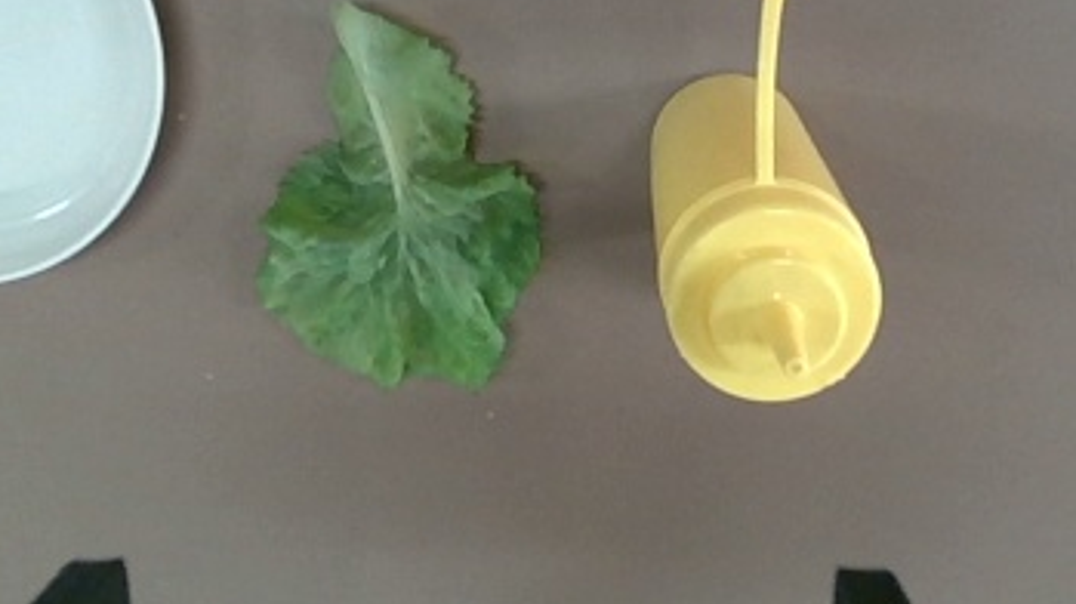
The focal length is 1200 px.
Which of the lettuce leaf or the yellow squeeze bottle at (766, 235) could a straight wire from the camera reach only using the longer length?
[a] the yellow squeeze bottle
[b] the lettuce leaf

b

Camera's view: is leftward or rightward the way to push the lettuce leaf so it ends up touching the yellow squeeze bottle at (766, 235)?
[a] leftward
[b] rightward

b

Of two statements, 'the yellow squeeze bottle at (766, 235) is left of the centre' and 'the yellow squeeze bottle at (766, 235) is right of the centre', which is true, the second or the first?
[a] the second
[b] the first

a

